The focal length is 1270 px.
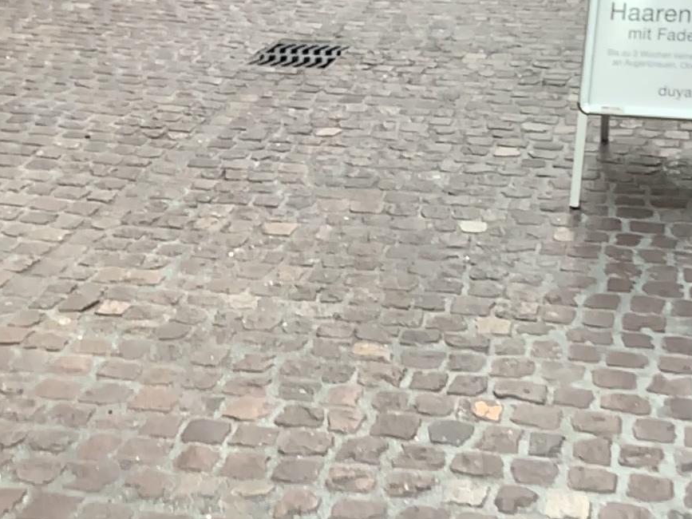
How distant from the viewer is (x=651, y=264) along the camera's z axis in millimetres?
3457

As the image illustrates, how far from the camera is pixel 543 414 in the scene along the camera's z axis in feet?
8.94

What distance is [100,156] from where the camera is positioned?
4.36 m

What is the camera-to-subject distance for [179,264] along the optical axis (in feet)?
11.6

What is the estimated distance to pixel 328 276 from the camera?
3428 millimetres

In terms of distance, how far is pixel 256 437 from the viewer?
8.74ft

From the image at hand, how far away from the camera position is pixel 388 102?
489 cm

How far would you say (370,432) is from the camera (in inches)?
105

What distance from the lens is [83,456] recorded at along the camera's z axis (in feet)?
8.57
